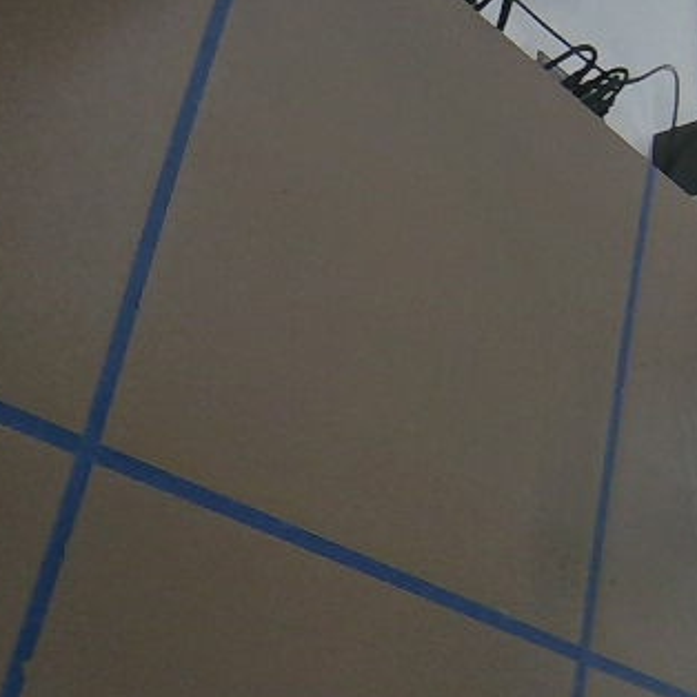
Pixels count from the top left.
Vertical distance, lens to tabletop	46.2 centimeters
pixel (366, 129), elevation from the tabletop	0.0 centimeters
